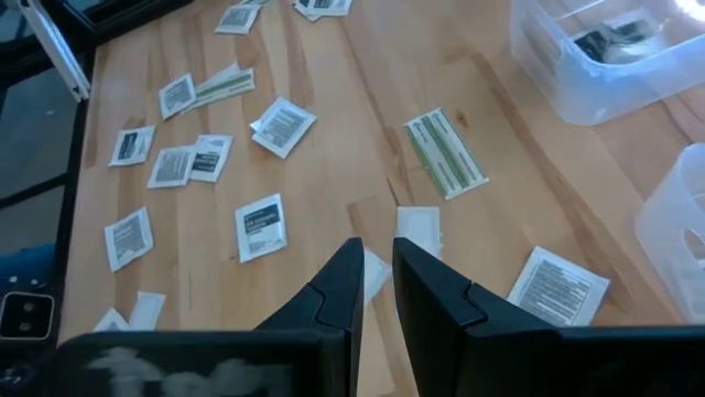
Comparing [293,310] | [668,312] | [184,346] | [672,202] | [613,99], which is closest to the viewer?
[184,346]

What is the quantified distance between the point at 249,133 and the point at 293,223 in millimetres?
125

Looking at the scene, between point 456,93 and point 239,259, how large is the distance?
26.0cm

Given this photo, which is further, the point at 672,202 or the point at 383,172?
the point at 383,172

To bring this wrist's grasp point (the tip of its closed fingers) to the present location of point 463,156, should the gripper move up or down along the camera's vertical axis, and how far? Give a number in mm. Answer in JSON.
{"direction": "up", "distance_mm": 54}

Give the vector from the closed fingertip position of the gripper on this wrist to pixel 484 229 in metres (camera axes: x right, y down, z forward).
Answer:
(0.097, 0.009, 0.177)

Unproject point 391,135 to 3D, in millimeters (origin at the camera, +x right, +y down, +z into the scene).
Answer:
(40, -59, 345)

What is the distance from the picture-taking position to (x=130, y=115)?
0.464 m

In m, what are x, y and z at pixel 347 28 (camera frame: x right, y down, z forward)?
(-0.003, -0.198, 0.422)

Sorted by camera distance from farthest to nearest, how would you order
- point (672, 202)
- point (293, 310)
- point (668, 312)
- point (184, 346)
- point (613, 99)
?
point (613, 99)
point (668, 312)
point (672, 202)
point (293, 310)
point (184, 346)

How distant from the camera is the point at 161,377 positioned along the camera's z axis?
1.32 inches

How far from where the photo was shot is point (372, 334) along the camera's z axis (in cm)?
27.7

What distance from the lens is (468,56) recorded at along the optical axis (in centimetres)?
35.8

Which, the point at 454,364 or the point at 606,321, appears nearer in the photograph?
the point at 454,364

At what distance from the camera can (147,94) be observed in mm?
473

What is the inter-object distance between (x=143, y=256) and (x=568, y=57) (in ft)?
1.363

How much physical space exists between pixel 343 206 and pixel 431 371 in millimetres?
255

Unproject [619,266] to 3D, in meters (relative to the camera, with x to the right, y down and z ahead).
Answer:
(0.191, 0.050, 0.251)

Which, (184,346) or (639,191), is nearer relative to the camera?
(184,346)

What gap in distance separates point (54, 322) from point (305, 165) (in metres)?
0.295

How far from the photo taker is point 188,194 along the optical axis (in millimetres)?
383

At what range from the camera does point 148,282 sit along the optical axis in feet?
1.155

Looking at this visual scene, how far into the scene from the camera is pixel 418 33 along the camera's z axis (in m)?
0.389

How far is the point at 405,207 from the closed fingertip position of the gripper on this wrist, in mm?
206

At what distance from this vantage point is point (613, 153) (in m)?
0.283

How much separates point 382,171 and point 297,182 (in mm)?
84

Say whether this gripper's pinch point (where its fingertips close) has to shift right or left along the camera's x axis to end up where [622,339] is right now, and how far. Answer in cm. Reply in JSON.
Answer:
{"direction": "right", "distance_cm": 1.6}
